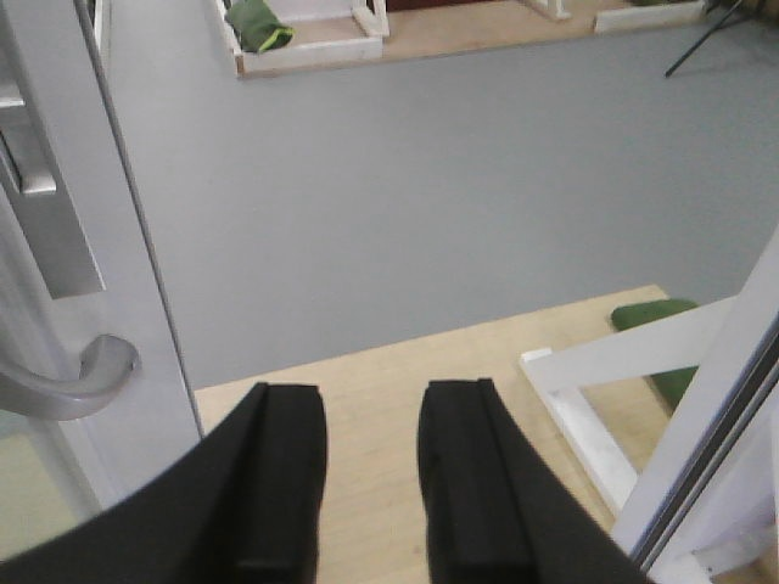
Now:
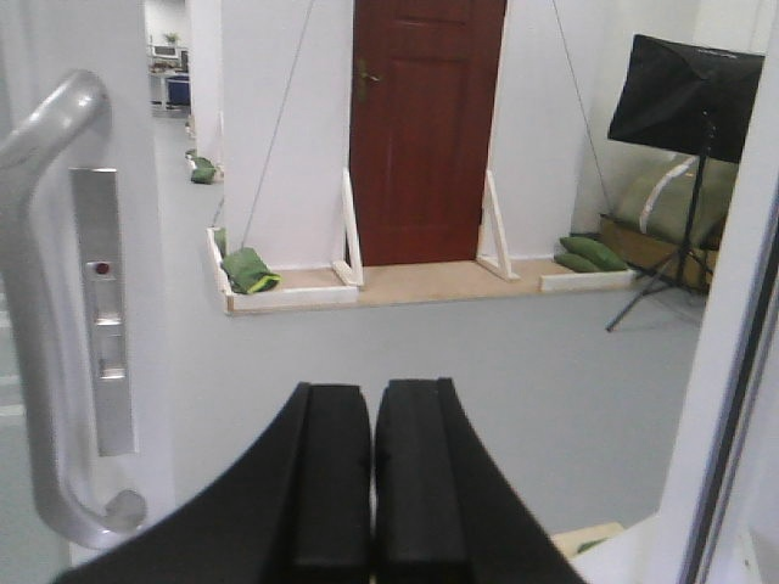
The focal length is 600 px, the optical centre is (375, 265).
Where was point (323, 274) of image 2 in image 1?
[342, 24]
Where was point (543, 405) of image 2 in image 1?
[588, 166]
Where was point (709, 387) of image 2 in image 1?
out of view
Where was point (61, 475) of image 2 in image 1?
out of view
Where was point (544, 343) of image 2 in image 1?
[594, 95]
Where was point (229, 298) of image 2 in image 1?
[239, 59]
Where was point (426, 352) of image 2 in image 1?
[460, 112]
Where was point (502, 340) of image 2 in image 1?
[546, 93]
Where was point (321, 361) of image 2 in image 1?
[345, 128]
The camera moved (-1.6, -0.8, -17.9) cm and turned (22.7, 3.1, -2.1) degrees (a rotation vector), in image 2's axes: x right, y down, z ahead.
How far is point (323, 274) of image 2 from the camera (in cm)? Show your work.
Match in image 1: (342, 24)
Lens distortion: small
Without the rotation = (342, 24) rotated by (-22.7, -3.1, 2.1) degrees = (317, 272)
Shift in x = 317 - 323 = -6 px, too small to triangulate
Depth by eye ≈ 321.7 cm
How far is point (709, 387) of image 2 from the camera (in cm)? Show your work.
Match in image 1: out of view, so can't triangulate
Depth by eye ≈ 71.3 cm
